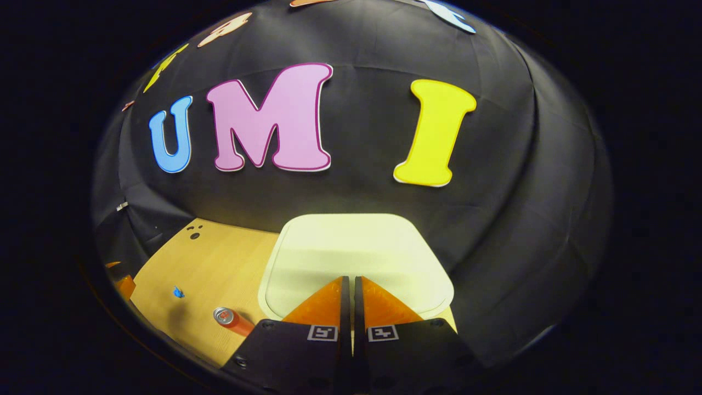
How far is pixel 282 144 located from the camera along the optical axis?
0.383 metres

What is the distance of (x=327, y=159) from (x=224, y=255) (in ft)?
1.799

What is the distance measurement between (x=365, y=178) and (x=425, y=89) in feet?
0.952

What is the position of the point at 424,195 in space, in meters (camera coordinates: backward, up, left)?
(-0.470, 0.025, -0.205)

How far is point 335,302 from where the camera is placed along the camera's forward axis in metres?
0.103

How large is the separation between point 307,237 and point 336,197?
26.0cm

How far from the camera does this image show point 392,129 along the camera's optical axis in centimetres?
35.6

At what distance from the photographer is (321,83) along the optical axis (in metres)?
0.289

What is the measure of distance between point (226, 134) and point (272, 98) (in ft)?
0.565

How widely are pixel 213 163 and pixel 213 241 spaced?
39.5cm

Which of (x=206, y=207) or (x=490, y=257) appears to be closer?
(x=490, y=257)

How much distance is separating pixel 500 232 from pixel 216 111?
0.975 meters

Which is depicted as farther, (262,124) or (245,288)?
(245,288)

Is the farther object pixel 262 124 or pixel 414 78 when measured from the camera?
pixel 262 124

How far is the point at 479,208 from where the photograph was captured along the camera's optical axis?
1.588 ft

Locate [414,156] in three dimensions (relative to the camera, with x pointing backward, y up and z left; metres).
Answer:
(-0.392, 0.128, -0.152)

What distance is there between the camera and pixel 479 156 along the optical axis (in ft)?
1.218

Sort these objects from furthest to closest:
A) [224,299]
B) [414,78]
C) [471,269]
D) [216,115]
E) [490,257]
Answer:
[471,269], [490,257], [224,299], [216,115], [414,78]

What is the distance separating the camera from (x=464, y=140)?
1.149 ft

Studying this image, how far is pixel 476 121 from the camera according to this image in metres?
0.311

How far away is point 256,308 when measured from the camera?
0.344m

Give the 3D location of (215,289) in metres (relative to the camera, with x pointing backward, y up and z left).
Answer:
(-0.358, -0.302, 0.422)

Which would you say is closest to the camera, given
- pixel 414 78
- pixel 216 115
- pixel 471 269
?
pixel 414 78
